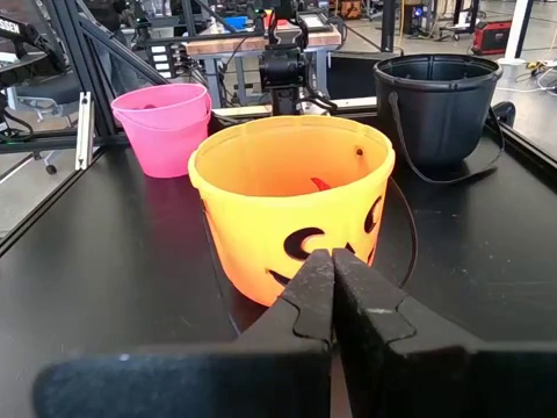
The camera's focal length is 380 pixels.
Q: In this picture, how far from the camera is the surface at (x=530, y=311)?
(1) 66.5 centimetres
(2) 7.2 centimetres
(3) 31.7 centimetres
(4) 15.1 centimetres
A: (3) 31.7 centimetres
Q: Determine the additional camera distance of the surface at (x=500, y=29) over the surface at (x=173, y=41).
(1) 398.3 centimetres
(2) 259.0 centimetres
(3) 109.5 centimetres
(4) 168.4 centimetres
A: (2) 259.0 centimetres
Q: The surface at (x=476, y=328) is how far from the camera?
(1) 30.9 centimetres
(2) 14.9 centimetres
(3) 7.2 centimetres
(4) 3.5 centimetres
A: (1) 30.9 centimetres
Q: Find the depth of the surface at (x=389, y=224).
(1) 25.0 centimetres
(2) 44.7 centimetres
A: (2) 44.7 centimetres
